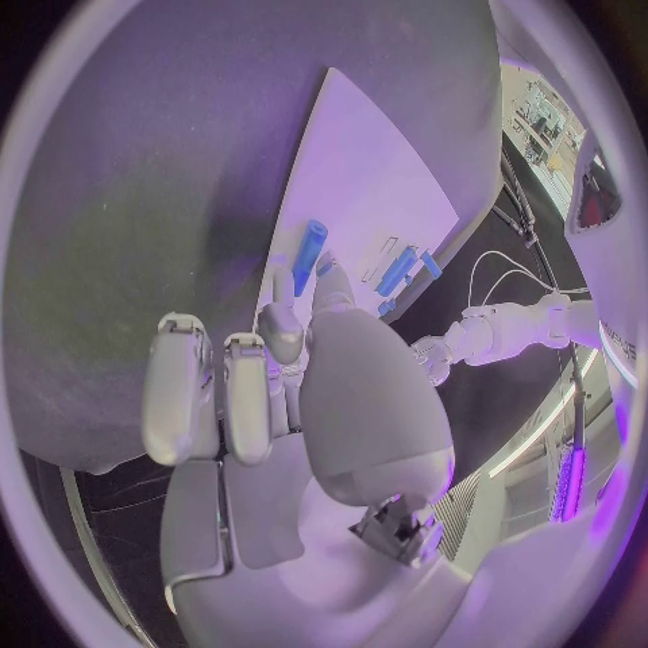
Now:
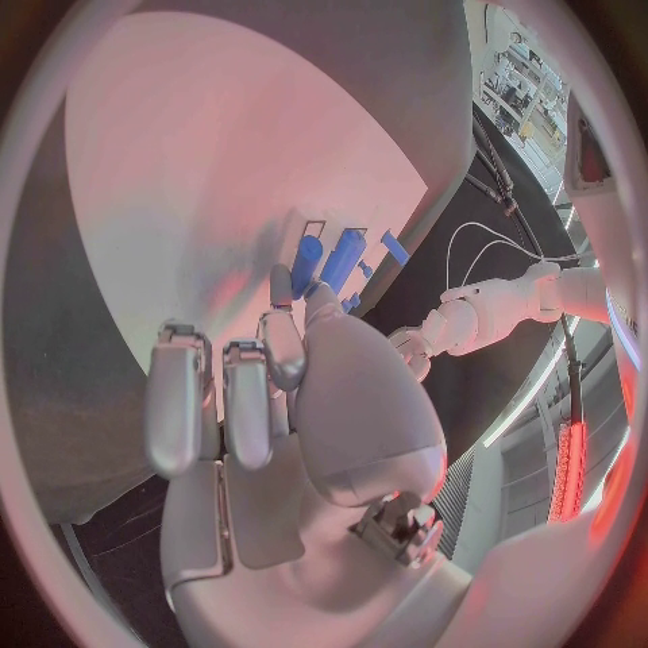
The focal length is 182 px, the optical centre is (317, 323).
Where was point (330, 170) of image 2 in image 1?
[404, 206]
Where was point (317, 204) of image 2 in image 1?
[393, 226]
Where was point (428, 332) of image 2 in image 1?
[450, 341]
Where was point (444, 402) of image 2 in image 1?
[457, 419]
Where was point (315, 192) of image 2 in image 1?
[394, 218]
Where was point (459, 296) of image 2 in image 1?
[479, 314]
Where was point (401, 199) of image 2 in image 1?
[439, 226]
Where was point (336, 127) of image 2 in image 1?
[413, 181]
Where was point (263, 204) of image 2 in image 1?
[369, 221]
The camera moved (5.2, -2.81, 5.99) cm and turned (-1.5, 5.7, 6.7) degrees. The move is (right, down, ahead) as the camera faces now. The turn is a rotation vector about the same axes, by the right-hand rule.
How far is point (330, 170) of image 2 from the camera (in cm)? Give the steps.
Same point in image 1: (404, 206)
Lens distortion: too large to triangulate
Depth ≈ 10.3 cm
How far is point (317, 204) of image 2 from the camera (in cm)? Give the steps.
Same point in image 1: (393, 226)
Lens distortion: too large to triangulate
Depth ≈ 11.8 cm
